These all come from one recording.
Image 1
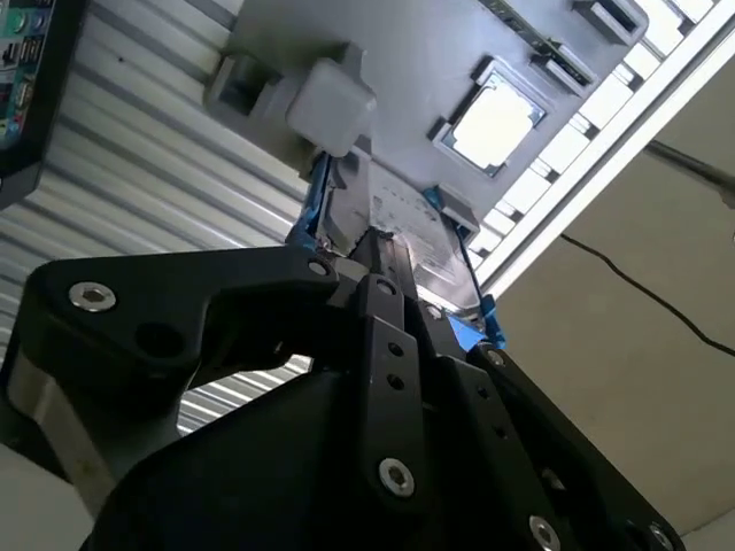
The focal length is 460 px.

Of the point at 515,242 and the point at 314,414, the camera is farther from the point at 515,242.
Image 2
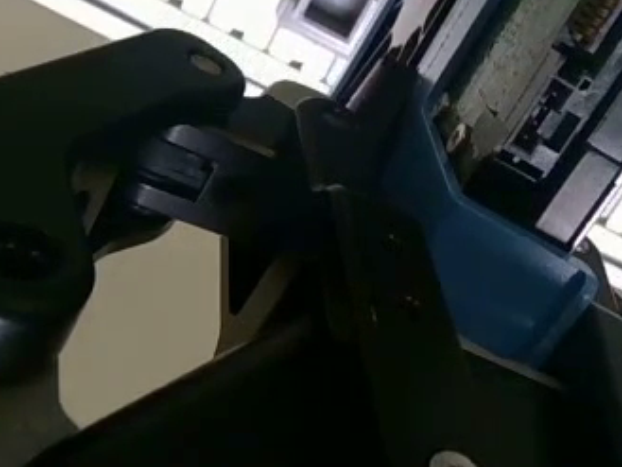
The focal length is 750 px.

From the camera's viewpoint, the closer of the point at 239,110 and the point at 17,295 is the point at 17,295.
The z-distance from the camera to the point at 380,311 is 8.3 cm.
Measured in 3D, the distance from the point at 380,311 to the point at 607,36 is 5.8 cm.
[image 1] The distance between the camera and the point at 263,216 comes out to 36.0 cm.
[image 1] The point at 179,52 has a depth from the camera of 29.7 cm.
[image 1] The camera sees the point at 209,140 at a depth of 32.8 cm.
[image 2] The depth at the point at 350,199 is 9.9 cm.
